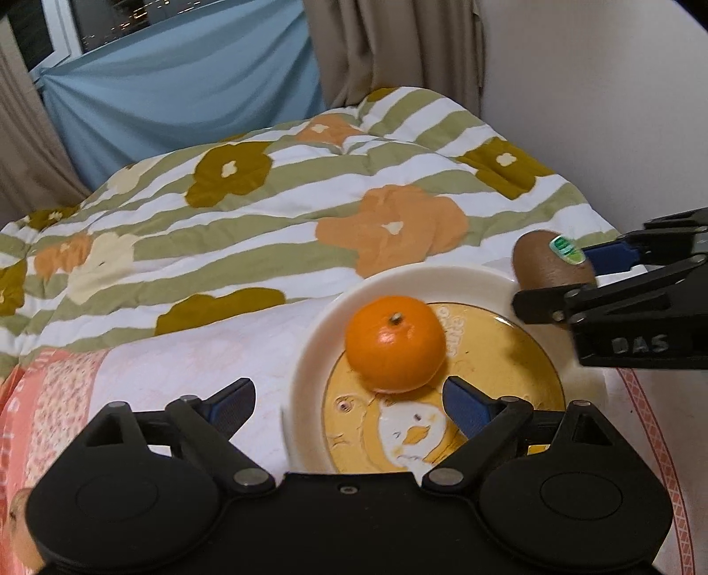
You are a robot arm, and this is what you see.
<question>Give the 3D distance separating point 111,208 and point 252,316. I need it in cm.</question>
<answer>Approximately 93.1 centimeters</answer>
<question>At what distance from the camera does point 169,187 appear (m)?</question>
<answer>Approximately 0.801 meters</answer>
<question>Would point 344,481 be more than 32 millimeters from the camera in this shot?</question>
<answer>Yes</answer>
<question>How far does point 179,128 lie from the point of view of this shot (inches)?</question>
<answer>Approximately 43.2 inches</answer>
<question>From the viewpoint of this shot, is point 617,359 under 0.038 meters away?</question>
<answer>No</answer>
